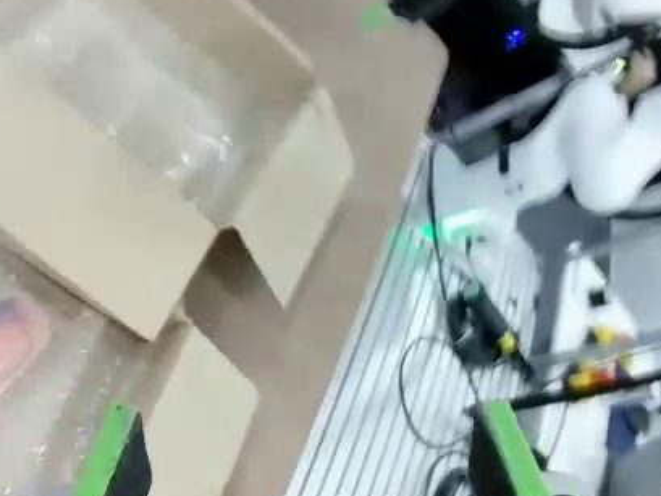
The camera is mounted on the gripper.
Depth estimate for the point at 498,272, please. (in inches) It's about 47.6 inches away.
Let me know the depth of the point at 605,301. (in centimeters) 149.0 centimeters from the camera.
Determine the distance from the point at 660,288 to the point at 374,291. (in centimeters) I'd say 235.9 centimeters.
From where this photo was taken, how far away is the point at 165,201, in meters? It's about 0.502 meters away.
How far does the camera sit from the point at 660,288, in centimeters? Roughly 267.9 centimeters from the viewpoint.
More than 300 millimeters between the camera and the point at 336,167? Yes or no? Yes.
